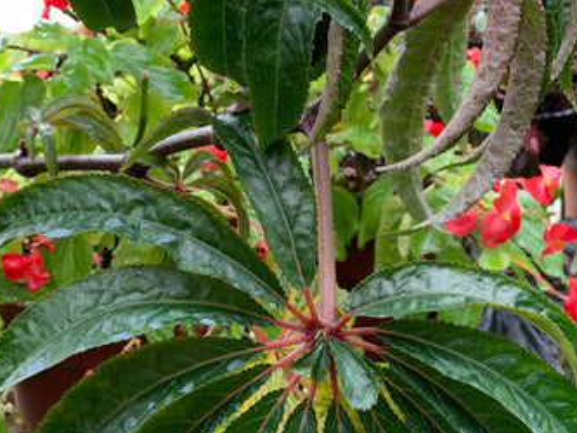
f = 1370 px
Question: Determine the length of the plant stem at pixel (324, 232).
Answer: 0.096 metres.

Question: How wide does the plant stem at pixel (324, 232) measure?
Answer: Approximately 0.008 metres.

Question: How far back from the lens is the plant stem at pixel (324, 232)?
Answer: 0.721 metres from the camera.

